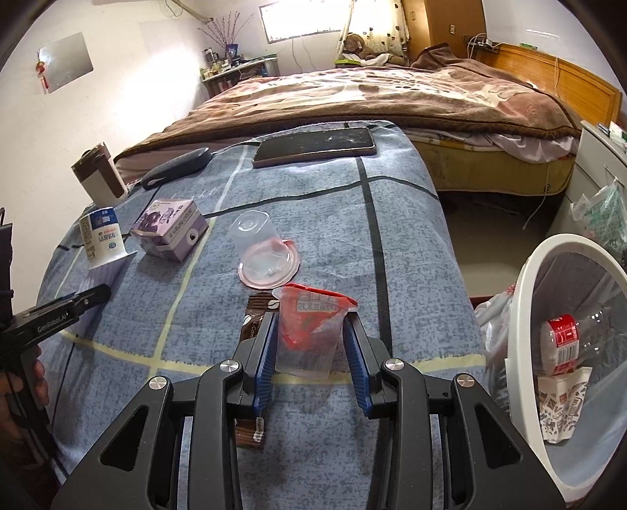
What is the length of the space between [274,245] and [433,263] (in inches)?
4.20

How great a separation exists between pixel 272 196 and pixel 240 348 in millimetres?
173

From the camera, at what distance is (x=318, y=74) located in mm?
1378

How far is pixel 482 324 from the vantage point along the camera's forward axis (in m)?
0.191

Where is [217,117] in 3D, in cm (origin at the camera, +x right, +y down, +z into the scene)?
(-35.3, -56.6, 78.9)

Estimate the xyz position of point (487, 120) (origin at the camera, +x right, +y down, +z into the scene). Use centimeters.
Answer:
(51.9, -40.3, 46.0)

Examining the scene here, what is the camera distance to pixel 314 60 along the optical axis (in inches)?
76.10

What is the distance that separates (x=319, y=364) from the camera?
0.387ft

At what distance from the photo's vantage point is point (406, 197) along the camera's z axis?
184mm

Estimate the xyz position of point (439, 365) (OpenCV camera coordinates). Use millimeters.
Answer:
(68, 53, 102)

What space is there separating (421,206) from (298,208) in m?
0.107

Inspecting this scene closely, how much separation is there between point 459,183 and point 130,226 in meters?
0.789

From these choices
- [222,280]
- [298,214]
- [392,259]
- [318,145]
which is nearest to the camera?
[392,259]

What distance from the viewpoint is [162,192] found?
1.040ft

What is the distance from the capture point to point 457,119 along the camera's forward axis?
1.610 ft

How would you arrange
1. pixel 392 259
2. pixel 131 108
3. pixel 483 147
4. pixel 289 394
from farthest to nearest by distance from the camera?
pixel 131 108 → pixel 483 147 → pixel 392 259 → pixel 289 394

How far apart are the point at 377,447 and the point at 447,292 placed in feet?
0.314

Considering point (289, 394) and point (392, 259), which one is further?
point (392, 259)

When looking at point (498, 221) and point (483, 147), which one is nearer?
point (483, 147)

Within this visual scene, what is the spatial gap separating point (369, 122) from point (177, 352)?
365 millimetres

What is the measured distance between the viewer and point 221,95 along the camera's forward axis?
119.0 centimetres

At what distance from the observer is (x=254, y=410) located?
64mm
